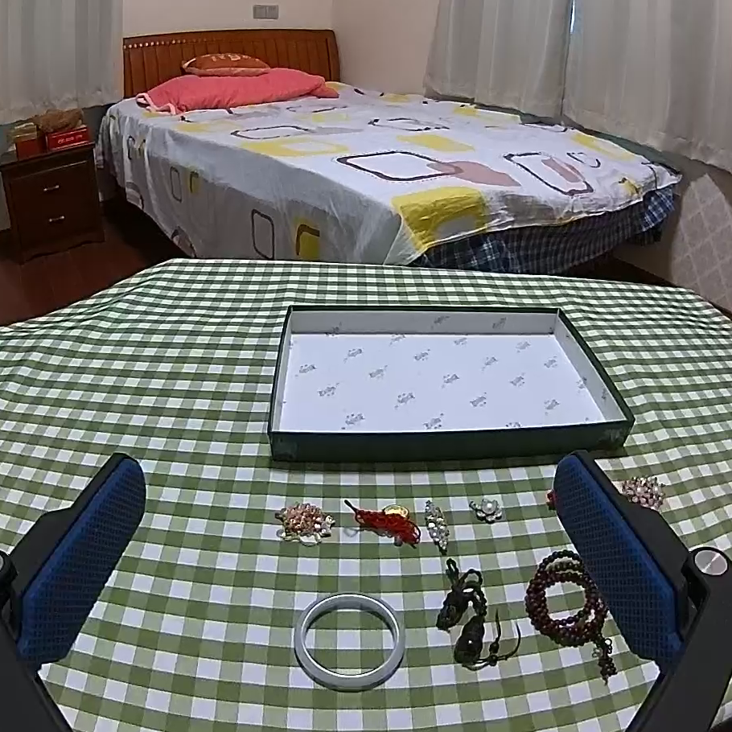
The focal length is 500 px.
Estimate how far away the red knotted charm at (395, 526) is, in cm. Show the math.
Actual size ≈ 4.3 cm
Opposite edges: (359, 526), (417, 526)
Apparent size = 417 - 359 = 58 px
Depth = focal length · actual size / apparent size = 500 · 4.3 / 58 = 37.1 cm
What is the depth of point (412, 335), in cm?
58.1
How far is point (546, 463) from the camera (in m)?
0.405
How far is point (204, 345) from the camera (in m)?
0.555
